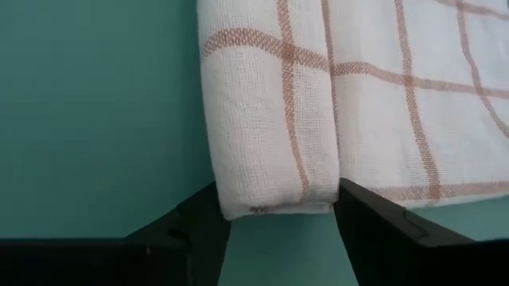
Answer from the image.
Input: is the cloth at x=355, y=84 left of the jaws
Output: No.
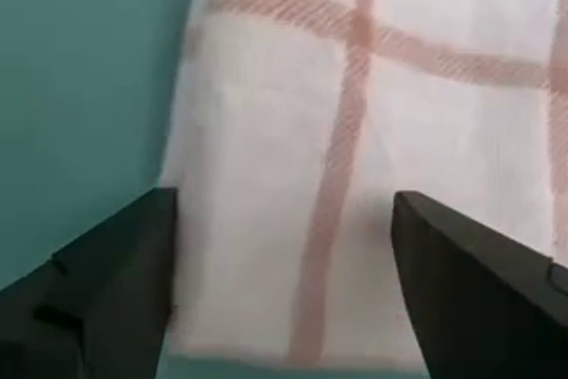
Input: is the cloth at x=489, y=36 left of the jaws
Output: No.
